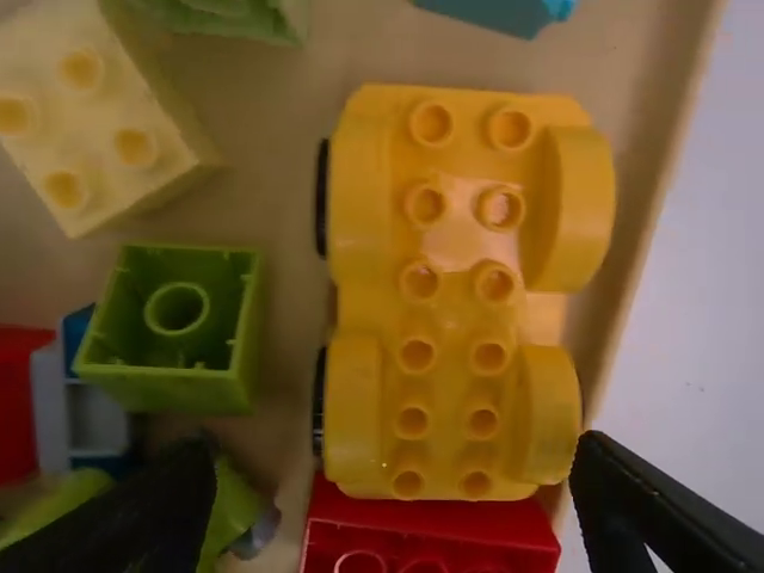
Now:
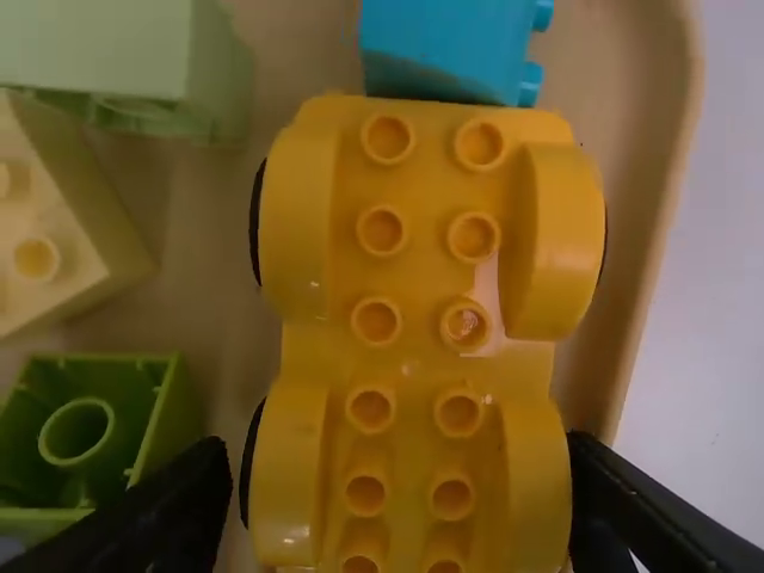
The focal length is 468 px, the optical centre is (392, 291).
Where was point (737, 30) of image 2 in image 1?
out of view
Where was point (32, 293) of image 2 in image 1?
[130, 180]
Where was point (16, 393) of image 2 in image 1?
[116, 274]
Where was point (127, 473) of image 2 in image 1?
[229, 343]
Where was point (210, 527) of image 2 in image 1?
on the gripper
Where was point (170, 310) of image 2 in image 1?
[238, 205]
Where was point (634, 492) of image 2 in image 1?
on the gripper
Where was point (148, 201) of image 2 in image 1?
[214, 99]
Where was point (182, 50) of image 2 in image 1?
out of view
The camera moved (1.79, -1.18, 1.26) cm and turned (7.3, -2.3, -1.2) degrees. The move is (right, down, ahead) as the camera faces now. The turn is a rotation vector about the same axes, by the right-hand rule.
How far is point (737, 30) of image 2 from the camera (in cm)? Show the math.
Match in image 1: out of view, so can't triangulate
Depth by eye ≈ 10.2 cm
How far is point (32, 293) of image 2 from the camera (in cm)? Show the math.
Match in image 1: (130, 180)
Lens distortion: small
Without the rotation = (130, 180) rotated by (-7.3, 2.3, 1.2) degrees = (161, 238)
Shift in x = 161 - 32 = 129 px
Pixels from centre = 161 - 392 = -231 px
Depth = (focal length * move right - pixels from centre * move ahead) / shift = (468 * 1.79 - (-231) * 1.26) / 129 = (837.72 - (-291.06)) / 129 = 1128.78 / 129 = 8.8 cm
